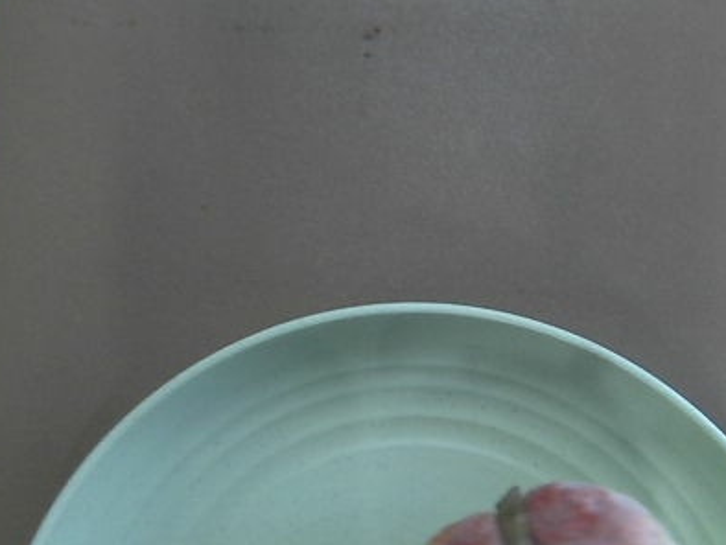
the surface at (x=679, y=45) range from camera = 27.3 centimeters
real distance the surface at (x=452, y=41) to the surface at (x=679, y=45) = 7.2 centimeters
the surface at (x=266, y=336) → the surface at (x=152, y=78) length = 10.2 centimeters
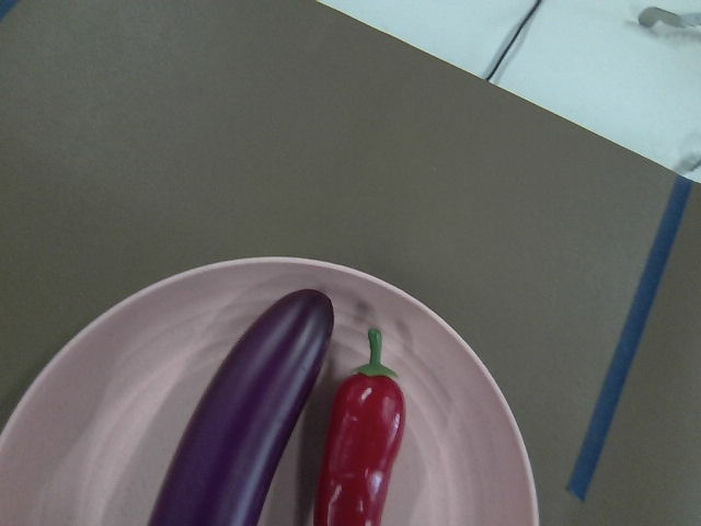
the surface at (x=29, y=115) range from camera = 27.2 centimeters
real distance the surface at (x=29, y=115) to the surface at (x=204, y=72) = 9.6 centimeters
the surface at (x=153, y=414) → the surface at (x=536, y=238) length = 21.1 centimeters
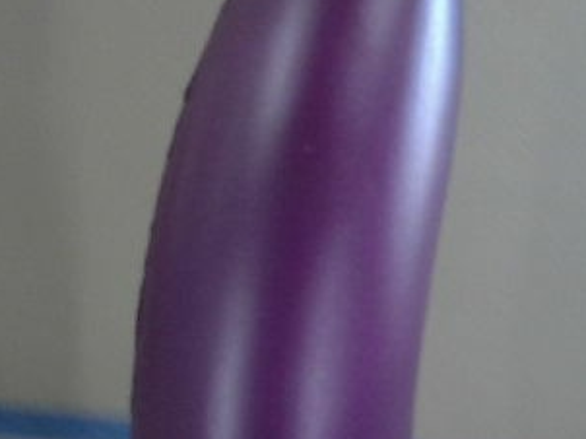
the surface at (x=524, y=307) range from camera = 30.6 centimeters
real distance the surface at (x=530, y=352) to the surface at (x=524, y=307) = 1.5 centimeters
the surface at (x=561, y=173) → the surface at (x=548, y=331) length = 5.4 centimeters
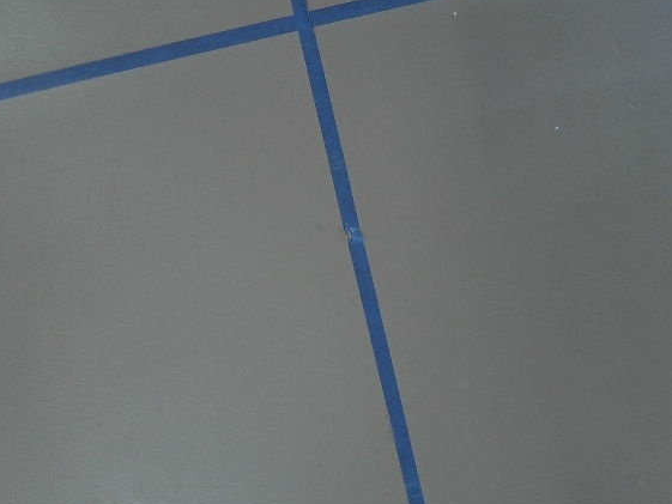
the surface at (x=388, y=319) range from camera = 35.6 centimeters
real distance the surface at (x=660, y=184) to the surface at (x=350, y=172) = 19.8 centimeters
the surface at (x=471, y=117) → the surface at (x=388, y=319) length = 13.8 centimeters
